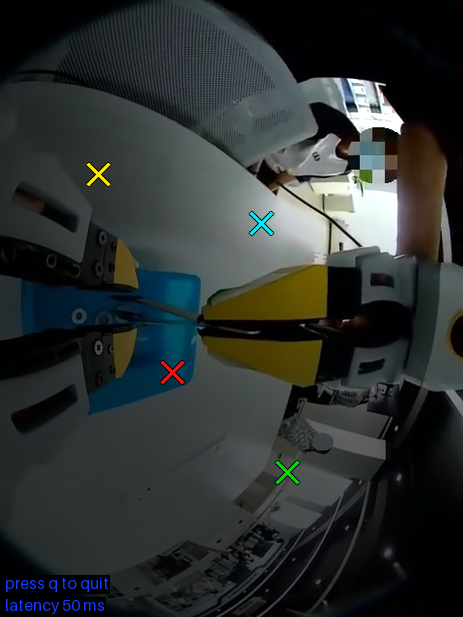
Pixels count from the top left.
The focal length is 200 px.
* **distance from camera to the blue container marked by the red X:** 8.9in.
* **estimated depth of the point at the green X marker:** 92.1in.
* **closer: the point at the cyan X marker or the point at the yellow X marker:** The point at the yellow X marker.
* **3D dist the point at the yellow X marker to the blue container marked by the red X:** 9.2in.
